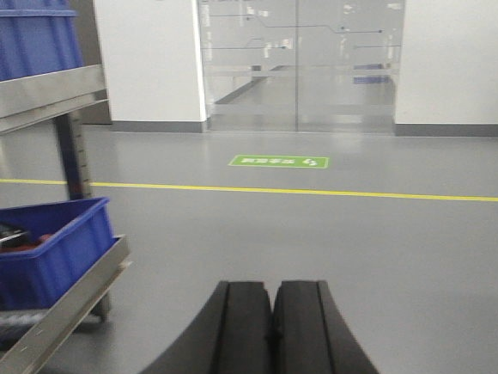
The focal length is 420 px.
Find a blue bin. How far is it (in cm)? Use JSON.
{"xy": [56, 250], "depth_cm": 108.1}
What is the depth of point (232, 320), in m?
0.10
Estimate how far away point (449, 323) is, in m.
1.46
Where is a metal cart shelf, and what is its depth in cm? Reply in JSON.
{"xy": [68, 297], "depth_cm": 108.3}
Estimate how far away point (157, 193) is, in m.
2.65
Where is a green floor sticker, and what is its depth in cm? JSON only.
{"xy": [280, 160], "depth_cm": 317.0}
